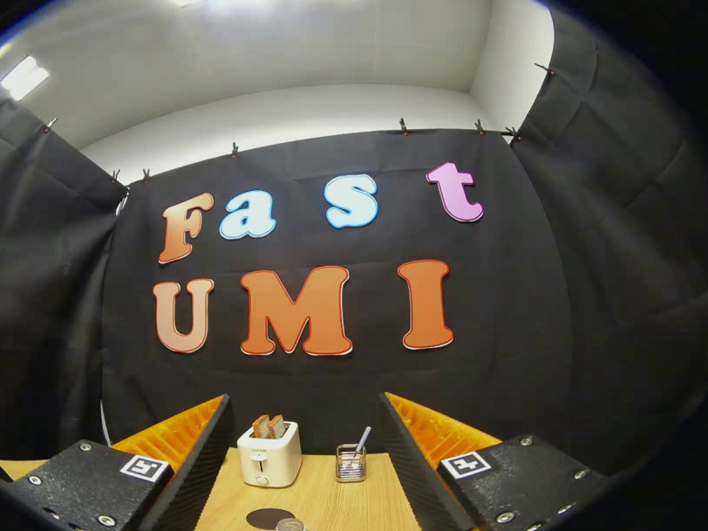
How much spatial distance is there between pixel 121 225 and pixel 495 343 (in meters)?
1.712

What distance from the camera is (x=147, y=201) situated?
114.0 cm

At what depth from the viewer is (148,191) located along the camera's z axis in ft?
3.868

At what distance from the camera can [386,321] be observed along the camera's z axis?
0.810 metres

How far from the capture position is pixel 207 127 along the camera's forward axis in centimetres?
166.7

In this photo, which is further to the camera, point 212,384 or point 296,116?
point 296,116

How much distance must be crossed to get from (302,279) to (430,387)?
0.541 m

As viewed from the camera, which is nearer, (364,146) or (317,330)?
(317,330)

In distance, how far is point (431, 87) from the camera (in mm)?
2033

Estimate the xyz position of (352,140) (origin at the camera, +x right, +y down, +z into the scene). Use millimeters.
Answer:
(14, -636, 1166)

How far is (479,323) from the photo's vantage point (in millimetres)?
793

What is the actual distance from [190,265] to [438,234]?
0.898m

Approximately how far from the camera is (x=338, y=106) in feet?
5.776

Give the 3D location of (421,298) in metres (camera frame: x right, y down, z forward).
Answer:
(0.203, 0.110, 0.830)

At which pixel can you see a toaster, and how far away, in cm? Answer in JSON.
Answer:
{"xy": [268, 457], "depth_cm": 45.1}

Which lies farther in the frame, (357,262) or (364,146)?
(364,146)

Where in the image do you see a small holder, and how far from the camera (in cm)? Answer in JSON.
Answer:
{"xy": [350, 463], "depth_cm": 51.9}

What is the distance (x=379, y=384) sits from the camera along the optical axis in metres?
0.744

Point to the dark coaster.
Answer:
(270, 518)

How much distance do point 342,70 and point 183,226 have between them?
6.531 feet
